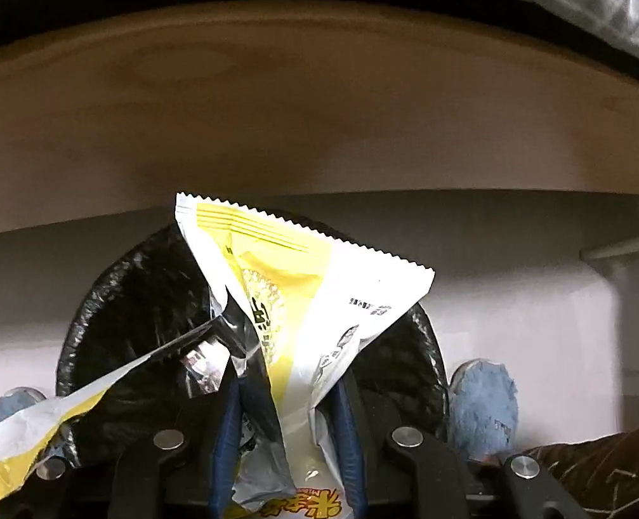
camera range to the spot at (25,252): 46.2cm
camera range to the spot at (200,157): 21.2cm
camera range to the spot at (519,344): 55.5cm
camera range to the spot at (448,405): 25.2cm
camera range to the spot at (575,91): 18.0cm
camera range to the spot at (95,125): 16.0cm
